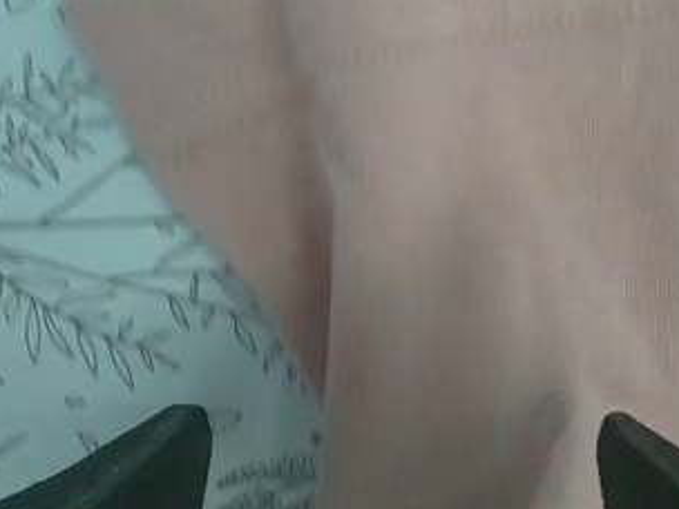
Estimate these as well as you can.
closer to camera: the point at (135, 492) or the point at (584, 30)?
the point at (135, 492)
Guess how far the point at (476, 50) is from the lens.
14.3 cm
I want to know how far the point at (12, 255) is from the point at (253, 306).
3.9 cm
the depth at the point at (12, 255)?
14.2 cm
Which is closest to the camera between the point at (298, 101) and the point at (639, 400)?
the point at (298, 101)
